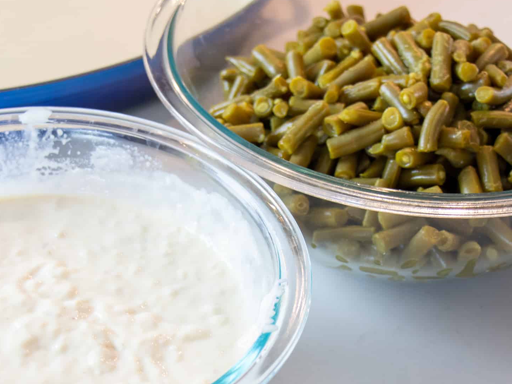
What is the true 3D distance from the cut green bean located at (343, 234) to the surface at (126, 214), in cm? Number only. 11
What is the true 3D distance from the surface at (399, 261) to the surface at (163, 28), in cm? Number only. 19
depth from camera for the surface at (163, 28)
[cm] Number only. 63
